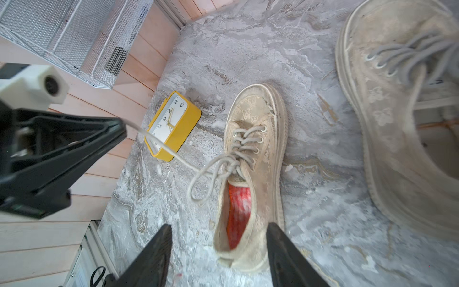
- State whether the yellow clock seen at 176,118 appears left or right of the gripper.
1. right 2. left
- 2.
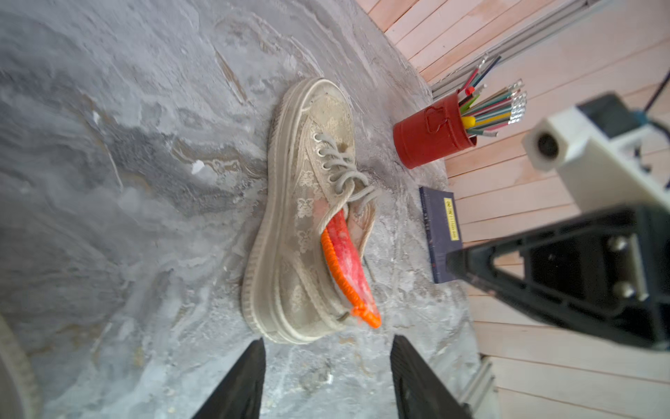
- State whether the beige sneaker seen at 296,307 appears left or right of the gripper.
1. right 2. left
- 2.
